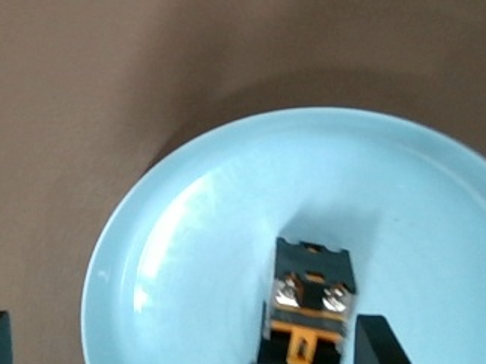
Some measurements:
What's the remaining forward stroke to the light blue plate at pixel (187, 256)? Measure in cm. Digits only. 6.8
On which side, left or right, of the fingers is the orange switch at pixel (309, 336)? right
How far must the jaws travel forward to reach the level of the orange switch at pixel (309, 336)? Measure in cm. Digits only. 3.6
